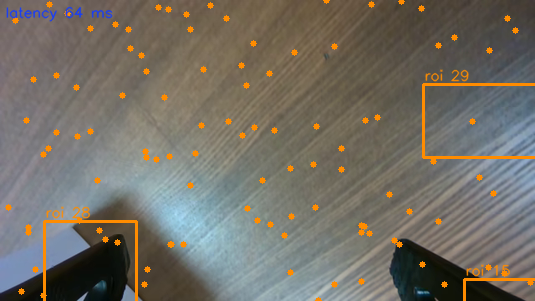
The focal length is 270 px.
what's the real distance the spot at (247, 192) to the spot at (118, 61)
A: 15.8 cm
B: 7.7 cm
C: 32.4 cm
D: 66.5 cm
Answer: A
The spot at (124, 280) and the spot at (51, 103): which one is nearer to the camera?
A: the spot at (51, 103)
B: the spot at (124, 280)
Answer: B
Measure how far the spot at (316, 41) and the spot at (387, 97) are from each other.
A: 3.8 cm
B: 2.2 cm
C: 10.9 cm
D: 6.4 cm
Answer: D
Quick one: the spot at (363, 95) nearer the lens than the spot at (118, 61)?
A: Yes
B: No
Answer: A
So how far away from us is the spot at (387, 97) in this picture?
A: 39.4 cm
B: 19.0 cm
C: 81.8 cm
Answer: B
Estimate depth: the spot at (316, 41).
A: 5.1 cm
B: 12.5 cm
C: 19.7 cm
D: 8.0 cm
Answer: C
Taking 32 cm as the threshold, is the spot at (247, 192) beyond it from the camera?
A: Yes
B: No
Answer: B
